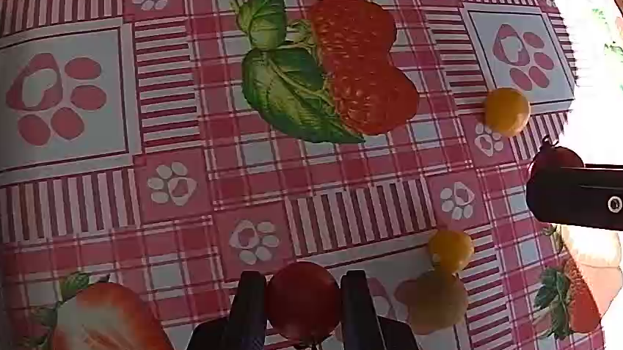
Q1. Cropping away the half of the image with the small yellow tomato located at column 450, row 248, which half would be kept, right or left?
A1. Left

Q2. Of the two ends of the x-interval covering the red cherry tomato located at column 303, row 301 and the small yellow tomato located at column 450, row 248, which, left or right, is set by the small yellow tomato located at column 450, row 248?
A2. Right

Q3. In a 1x2 grid whose cells are indexed by decreasing x, which cell contains the pink checked cloth located at column 182, row 77, column 1 or column 0?
A3. Column 1

Q4. Tapping the greenish-brown fruit located at column 438, row 301 on its right side as the camera sees it: will that move the greenish-brown fruit located at column 438, row 301 away from the red cherry tomato located at column 303, row 301?
A4. No

Q5. Suppose the red cherry tomato located at column 303, row 301 and the small yellow tomato located at column 450, row 248 were aligned directly in front of the lens, one behind the other. Which would hide the other, the red cherry tomato located at column 303, row 301 or the small yellow tomato located at column 450, row 248?
A5. The red cherry tomato

